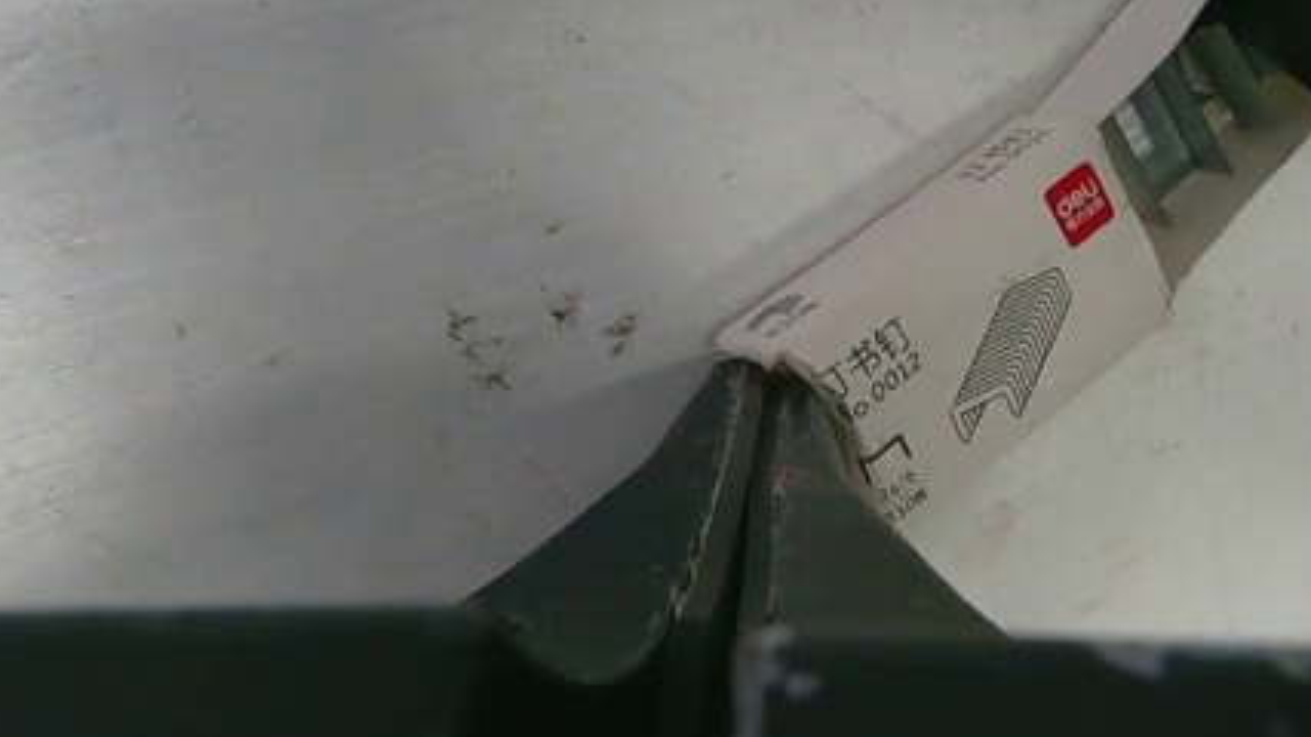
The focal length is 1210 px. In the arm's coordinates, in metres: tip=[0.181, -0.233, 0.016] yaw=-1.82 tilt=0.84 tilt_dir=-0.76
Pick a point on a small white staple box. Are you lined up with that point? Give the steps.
Small white staple box: at (980, 336)
Going straight down, the gripper lands at: (749, 387)
Gap right in the image ≈ 0.023 m
Gap up in the image ≈ 0.009 m
Image right, in the arm's axes = (cos(yaw), sin(yaw)) = (cos(-1.82), sin(-1.82)) = (-0.247, -0.969)
Image up, in the arm's axes = (-sin(yaw), cos(yaw)) = (0.969, -0.247)
Move = gap right × image right + gap up × image up = 0.023 × (-0.247, -0.969) + 0.009 × (0.969, -0.247) = (0.003, -0.025) m
Target = tip + move = (0.181, -0.233) + (0.003, -0.025) = (0.184, -0.258) m
Distance to move = √(0.003² + (-0.025)²) = 0.025 m
Lined up (within 0.02 m)? 0.025 ≥ 0.02, so no
